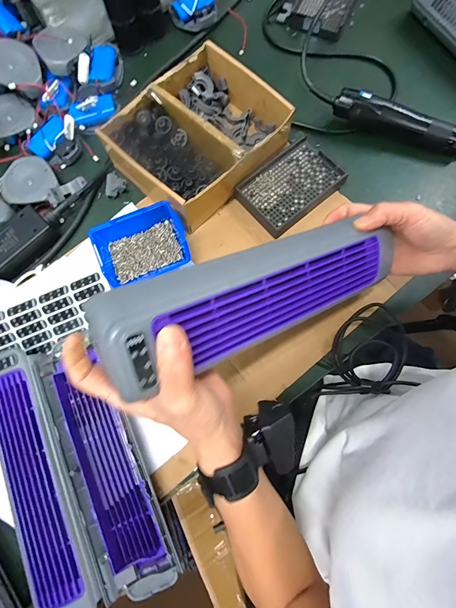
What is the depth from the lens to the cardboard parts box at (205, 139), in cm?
42.7
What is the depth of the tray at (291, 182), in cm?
43.9
